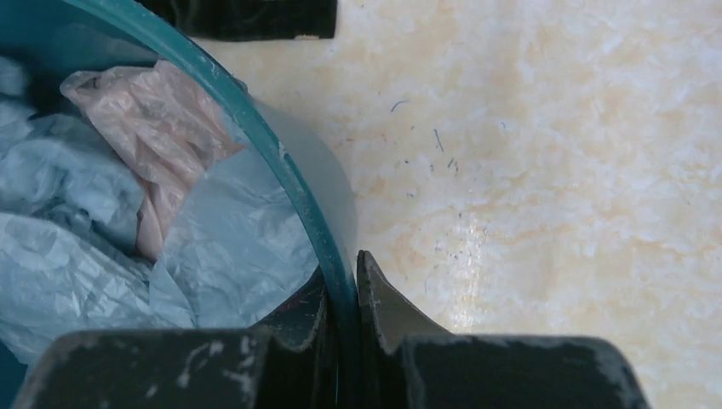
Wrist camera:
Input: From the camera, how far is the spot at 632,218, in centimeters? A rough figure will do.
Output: 36
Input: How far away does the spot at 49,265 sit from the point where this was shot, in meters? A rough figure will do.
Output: 0.18
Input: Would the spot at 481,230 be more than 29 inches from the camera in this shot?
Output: no
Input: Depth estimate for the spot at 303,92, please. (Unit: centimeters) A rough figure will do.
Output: 38
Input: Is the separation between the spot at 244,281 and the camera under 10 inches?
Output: yes
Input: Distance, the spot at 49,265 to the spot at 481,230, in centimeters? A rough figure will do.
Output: 34
